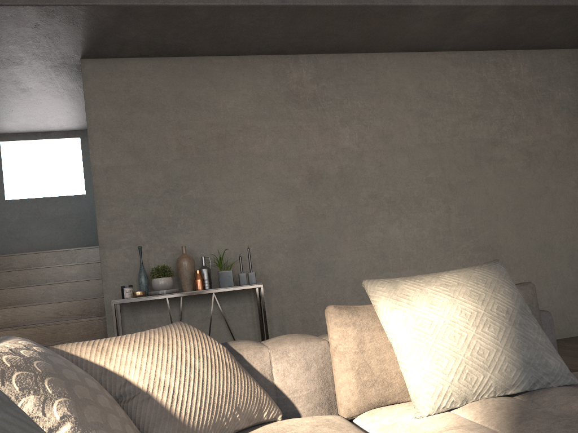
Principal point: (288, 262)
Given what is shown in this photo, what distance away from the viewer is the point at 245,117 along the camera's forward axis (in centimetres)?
418

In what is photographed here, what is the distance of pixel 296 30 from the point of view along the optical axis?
12.8 ft

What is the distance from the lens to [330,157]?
430 centimetres

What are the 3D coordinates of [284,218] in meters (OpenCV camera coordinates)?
(-0.04, -0.37, 4.18)

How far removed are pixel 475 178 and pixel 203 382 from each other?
3.92m

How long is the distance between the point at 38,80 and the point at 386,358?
402 cm

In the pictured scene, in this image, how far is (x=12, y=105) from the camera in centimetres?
467

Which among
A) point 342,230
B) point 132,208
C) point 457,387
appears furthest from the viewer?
point 342,230

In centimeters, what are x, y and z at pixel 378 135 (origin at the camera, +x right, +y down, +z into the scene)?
(79, -112, 440)

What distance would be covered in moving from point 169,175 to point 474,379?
3.17 m

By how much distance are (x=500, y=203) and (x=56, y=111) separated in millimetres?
4373

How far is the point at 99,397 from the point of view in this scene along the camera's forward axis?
3.35ft

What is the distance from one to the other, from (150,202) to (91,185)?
1898 mm

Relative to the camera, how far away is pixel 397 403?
1.65 m

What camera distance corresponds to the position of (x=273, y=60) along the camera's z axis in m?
4.26

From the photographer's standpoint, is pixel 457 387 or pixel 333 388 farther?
pixel 333 388

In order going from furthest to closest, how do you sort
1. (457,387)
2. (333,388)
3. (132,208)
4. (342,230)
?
(342,230) → (132,208) → (333,388) → (457,387)

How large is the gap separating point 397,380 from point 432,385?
0.22 meters

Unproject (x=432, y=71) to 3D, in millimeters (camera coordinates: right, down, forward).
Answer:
(1311, -1738, 4549)

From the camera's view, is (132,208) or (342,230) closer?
(132,208)

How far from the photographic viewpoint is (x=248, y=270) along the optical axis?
409cm

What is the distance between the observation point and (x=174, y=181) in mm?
4027

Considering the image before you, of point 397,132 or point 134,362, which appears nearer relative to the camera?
point 134,362
